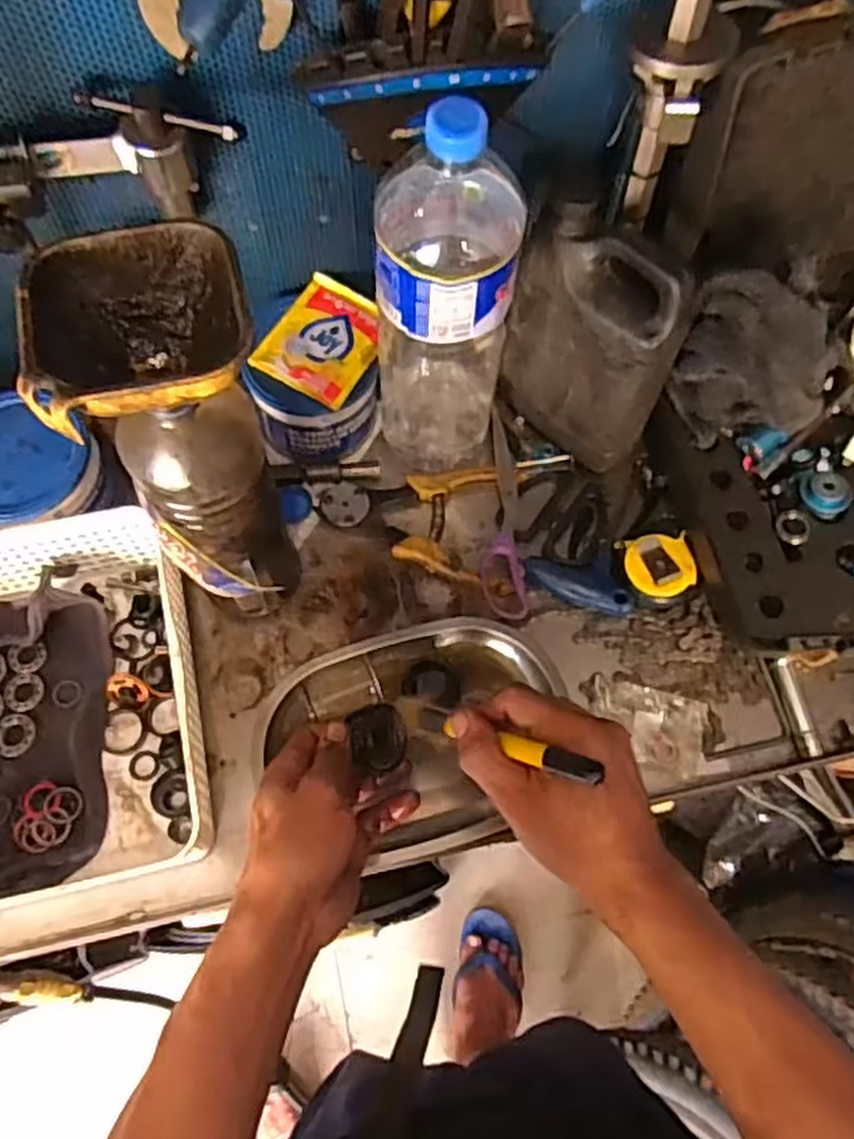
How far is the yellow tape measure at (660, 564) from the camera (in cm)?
62.2
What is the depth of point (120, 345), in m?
0.33
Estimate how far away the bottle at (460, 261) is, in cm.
54.0
